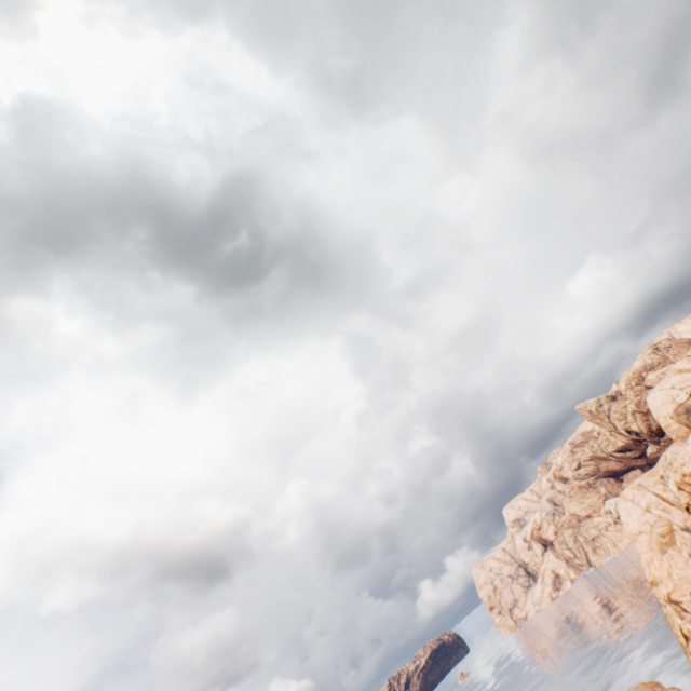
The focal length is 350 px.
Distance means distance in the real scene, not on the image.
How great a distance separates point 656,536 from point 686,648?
47.5 ft

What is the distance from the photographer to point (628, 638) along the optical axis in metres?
71.1

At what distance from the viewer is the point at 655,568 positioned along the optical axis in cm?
5822

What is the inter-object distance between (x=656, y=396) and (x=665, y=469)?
15.7m

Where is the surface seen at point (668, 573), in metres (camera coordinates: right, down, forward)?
(52.91, 37.36, 56.53)

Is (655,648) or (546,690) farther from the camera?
(546,690)

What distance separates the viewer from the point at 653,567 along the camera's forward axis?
2303 inches

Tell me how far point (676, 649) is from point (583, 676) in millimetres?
24741

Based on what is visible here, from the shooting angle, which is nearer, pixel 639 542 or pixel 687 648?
pixel 687 648

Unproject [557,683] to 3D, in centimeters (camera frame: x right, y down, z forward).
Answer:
(4755, 7586, 7744)

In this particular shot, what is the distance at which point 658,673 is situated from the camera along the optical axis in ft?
179

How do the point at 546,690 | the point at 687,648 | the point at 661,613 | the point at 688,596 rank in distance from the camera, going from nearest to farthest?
the point at 687,648 < the point at 688,596 < the point at 661,613 < the point at 546,690

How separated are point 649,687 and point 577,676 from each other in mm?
30147

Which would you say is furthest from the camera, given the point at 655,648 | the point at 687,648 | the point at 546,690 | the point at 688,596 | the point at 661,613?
the point at 546,690

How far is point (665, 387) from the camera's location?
6500 centimetres

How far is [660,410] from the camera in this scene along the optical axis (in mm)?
62844

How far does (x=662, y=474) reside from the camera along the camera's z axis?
56.3m

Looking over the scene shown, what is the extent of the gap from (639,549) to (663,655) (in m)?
16.1

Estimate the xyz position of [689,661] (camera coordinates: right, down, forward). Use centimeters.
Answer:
(4899, 4499, 4922)

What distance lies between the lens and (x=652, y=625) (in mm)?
68500

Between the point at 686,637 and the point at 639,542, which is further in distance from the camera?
the point at 639,542

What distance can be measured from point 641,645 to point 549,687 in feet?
90.5

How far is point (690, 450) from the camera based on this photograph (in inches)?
1699
